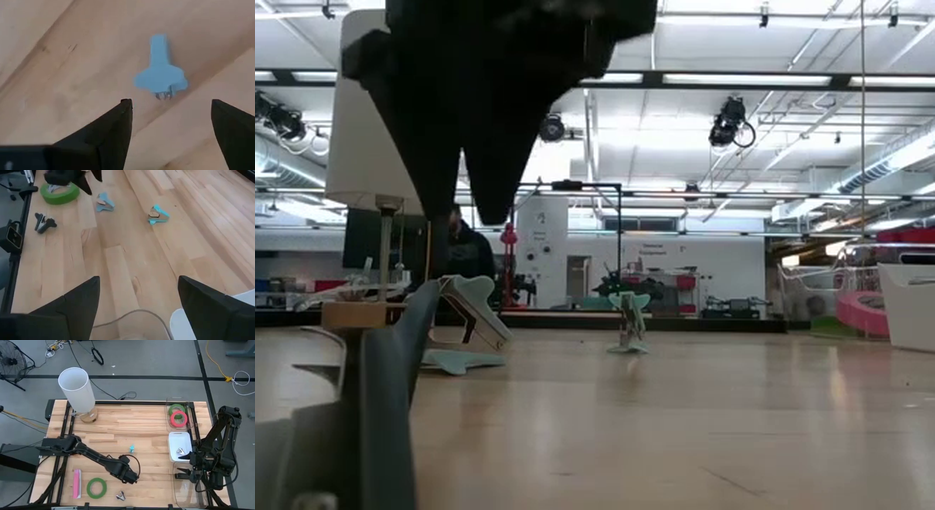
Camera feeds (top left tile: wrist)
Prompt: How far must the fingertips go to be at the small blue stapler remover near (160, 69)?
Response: ~3.2 centimeters

